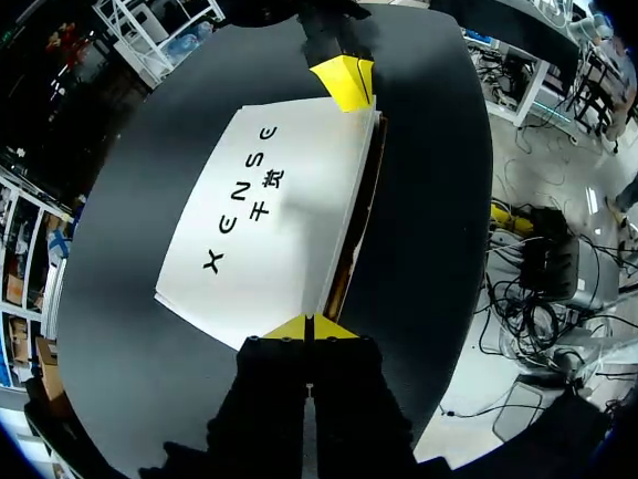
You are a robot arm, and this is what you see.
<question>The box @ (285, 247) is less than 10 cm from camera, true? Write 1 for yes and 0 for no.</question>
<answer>0</answer>
